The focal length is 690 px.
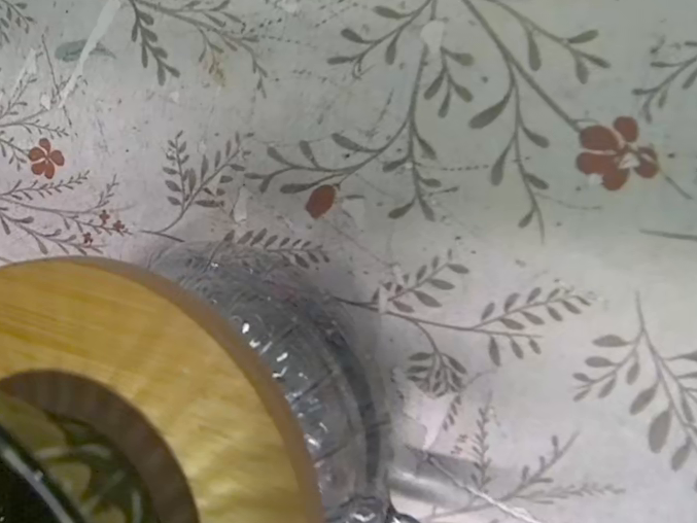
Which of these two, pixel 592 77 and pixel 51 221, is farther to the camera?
pixel 51 221

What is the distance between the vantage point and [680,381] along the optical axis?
214 millimetres

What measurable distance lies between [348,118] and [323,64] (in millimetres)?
18

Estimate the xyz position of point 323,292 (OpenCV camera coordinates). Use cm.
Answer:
(-1.0, 0.9, 22.5)

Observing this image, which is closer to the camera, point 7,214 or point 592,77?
point 592,77

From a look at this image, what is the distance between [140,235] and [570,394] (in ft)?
0.458

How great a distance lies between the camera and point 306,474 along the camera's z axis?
0.124 meters

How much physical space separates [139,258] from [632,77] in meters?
0.154

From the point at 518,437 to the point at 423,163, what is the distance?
0.079 metres

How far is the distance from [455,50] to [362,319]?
79mm

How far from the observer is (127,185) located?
0.232 meters

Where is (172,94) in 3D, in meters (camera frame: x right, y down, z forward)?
(-0.061, -0.053, 0.227)

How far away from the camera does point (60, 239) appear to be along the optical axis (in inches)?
9.33

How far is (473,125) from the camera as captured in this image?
0.707 ft

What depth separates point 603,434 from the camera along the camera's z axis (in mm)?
218

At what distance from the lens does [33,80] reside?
234 mm

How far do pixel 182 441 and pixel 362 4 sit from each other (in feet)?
0.472

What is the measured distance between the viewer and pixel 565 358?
21.8cm

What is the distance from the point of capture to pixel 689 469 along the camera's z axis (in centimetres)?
21.6

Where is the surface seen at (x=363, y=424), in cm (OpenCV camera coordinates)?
(0.2, 4.7, 22.4)
